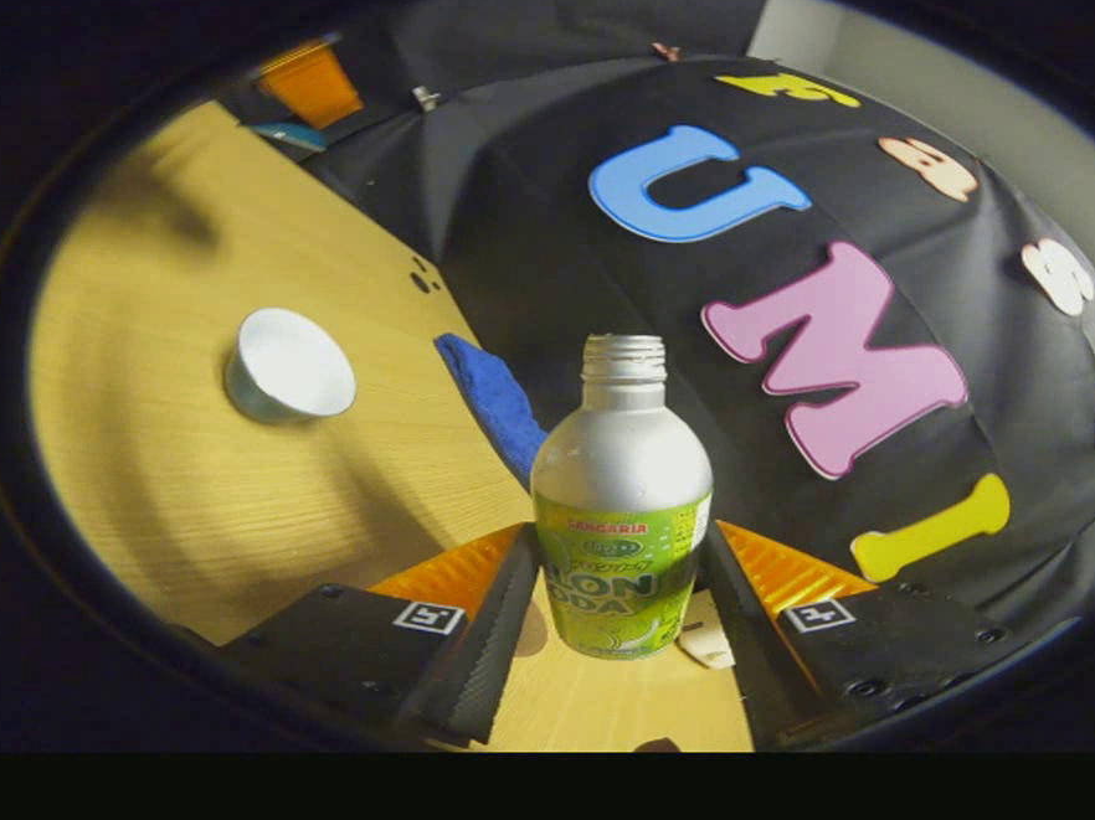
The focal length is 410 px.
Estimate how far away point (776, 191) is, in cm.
57.7
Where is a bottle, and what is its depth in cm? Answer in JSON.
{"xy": [622, 510], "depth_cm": 11.3}
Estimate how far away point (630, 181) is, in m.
0.592
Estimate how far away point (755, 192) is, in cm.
58.2
